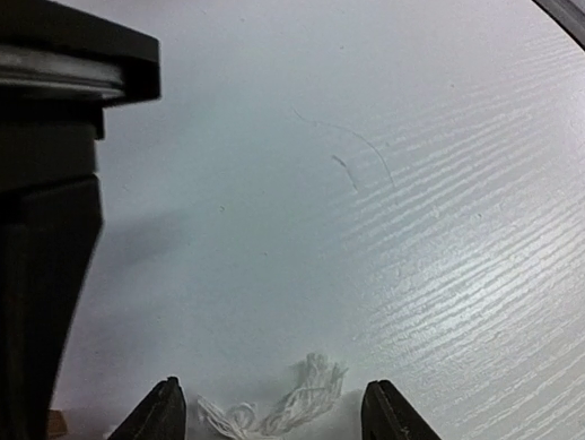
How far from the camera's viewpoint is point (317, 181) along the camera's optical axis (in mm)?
139

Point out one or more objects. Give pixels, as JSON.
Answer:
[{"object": "cord", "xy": [249, 429]}]

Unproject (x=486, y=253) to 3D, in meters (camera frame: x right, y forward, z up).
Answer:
(0.065, 0.119, -0.012)

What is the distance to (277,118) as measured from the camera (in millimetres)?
152

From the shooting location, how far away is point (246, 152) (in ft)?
0.49

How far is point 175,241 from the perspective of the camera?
137 millimetres

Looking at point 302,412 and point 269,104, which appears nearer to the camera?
point 302,412

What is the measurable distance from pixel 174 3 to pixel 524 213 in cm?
21.5

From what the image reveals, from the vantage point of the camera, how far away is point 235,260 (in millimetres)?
131

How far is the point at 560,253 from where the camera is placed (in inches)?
4.50

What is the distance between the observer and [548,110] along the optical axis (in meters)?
0.14

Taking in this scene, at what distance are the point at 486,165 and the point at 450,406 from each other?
86mm

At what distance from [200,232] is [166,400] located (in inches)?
2.69

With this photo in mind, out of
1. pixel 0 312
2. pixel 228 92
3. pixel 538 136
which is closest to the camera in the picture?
pixel 0 312

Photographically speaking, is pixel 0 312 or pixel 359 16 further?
pixel 359 16

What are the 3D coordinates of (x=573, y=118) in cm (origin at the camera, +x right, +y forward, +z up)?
(12.3, 13.4, 4.3)

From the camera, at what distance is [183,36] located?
0.18 m

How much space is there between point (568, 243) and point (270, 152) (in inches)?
4.66
